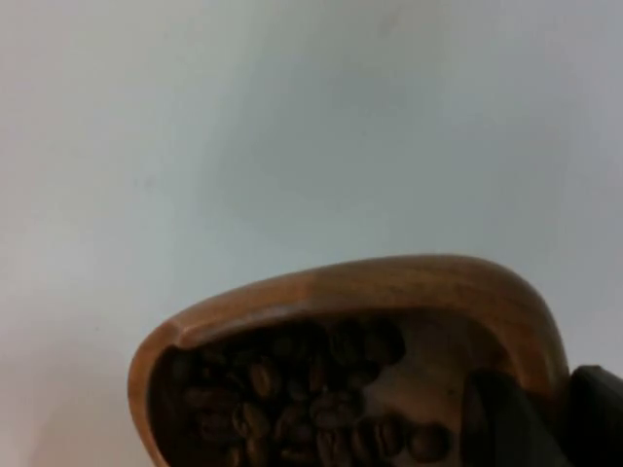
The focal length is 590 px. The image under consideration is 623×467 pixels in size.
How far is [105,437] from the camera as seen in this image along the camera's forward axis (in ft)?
1.030

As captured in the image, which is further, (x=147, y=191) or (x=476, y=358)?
(x=147, y=191)

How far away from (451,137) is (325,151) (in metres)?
0.065

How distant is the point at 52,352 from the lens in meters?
0.313

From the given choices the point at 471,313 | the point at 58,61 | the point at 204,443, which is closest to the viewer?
the point at 471,313

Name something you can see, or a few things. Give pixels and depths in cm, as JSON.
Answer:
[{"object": "cup", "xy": [389, 293], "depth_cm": 11.5}]

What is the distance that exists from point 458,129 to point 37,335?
0.244 meters

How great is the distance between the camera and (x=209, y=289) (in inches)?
12.26

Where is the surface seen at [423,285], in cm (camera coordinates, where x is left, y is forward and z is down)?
(-2.2, 11.4, 0.7)

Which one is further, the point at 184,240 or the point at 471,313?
the point at 184,240

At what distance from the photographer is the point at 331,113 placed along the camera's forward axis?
0.308 m

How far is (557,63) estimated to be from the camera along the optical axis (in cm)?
30.7

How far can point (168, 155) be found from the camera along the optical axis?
12.14 inches

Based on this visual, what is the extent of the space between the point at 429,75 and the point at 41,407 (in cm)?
26.5

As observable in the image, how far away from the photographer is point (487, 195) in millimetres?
310

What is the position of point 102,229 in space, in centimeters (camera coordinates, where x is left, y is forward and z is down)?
(10.8, 31.0, -1.1)

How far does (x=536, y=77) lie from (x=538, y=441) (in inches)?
10.31

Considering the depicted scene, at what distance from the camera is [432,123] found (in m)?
0.308
